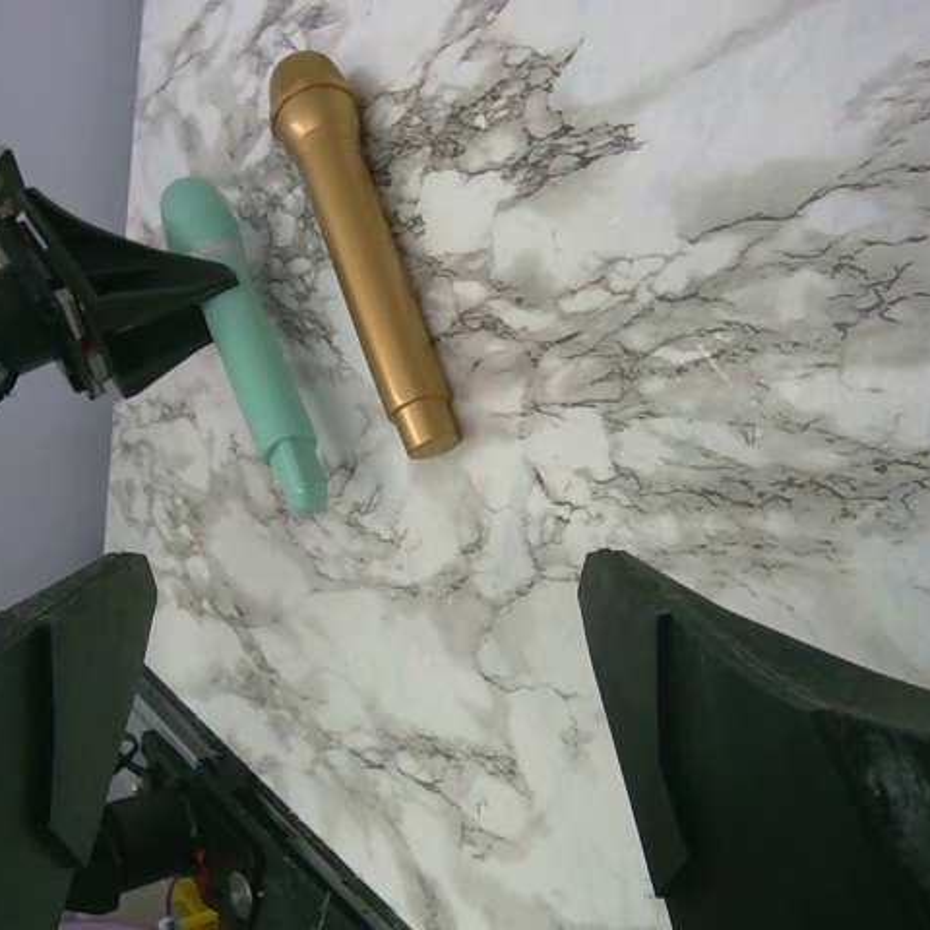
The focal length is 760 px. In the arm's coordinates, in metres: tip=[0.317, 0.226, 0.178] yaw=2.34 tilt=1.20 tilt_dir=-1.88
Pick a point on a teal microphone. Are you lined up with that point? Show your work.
Teal microphone: at (200, 223)
Where the gripper would land if lowered straight down: (759, 552)
Error right in the picture ≈ -0.283 m
Error up in the picture ≈ 0.191 m
Picture right, in the arm's axes = (cos(yaw), sin(yaw)) = (cos(2.34), sin(2.34)) = (-0.696, 0.718)
Picture up, in the arm's axes = (-sin(yaw), cos(yaw)) = (-0.718, -0.696)
Move = error right * picture right + error up * picture up = -0.283 * (-0.696, 0.718) + 0.191 * (-0.718, -0.696) = (0.060, -0.336) m
New position = tip + move = (0.317, 0.226) + (0.060, -0.336) = (0.377, -0.110) m
Distance to move = sqrt(0.060^2 + (-0.336)^2) = 0.341 m
Lined up (within 0.02 m)? 0.341 >= 0.02, so no
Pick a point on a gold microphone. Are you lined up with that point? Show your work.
Gold microphone: at (316, 124)
Where the gripper would land if lowered straight down: (759, 552)
Error right in the picture ≈ -0.193 m
Error up in the picture ≈ 0.219 m
Picture right, in the arm's axes = (cos(yaw), sin(yaw)) = (cos(2.34), sin(2.34)) = (-0.696, 0.718)
Picture up, in the arm's axes = (-sin(yaw), cos(yaw)) = (-0.718, -0.696)
Move = error right * picture right + error up * picture up = -0.193 * (-0.696, 0.718) + 0.219 * (-0.718, -0.696) = (-0.023, -0.291) m
New position = tip + move = (0.317, 0.226) + (-0.023, -0.291) = (0.294, -0.065) m
Distance to move = sqrt((-0.023)^2 + (-0.291)^2) = 0.292 m
Lined up (within 0.02 m)? 0.292 >= 0.02, so no
